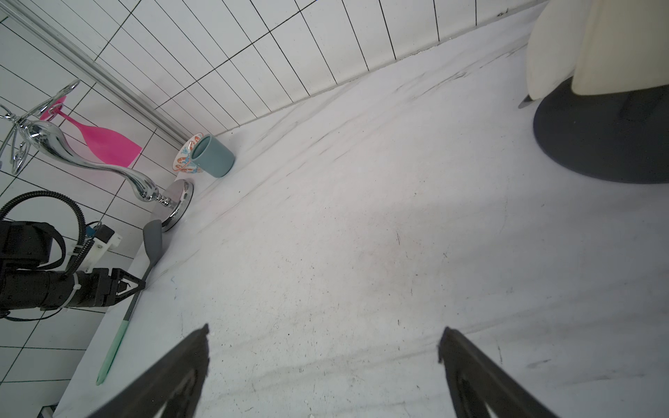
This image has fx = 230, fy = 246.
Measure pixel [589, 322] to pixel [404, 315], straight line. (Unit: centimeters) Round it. 14 cm
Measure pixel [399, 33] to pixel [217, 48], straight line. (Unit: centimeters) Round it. 39 cm
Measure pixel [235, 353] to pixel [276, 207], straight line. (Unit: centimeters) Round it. 22 cm
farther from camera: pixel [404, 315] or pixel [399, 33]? Pixel [399, 33]
